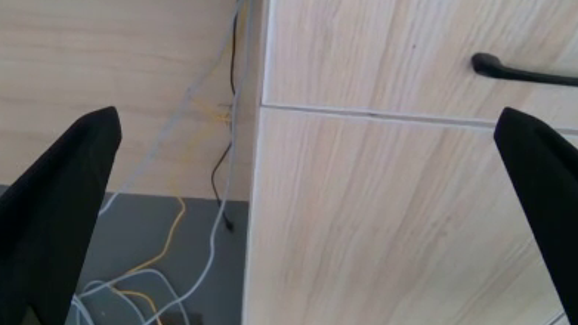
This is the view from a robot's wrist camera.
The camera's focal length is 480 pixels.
Relative to the camera, the spot at (223, 217) sits at a depth of 1280 millimeters.
The 3D distance between the spot at (561, 157) and the spot at (108, 95) comes to 1055 millimeters.
The spot at (413, 124) sits 406 millimeters from the camera.
Seen from the camera, the spot at (561, 157) lies at a depth of 112 millimeters.
As far as I can tell, the spot at (547, 24) is 329 millimeters from the camera.
As far as I can tell, the spot at (528, 31) is 335 millimeters from the camera.
The real-world distance between the spot at (145, 182) and the spot at (528, 31) is approximately 1095 millimeters.
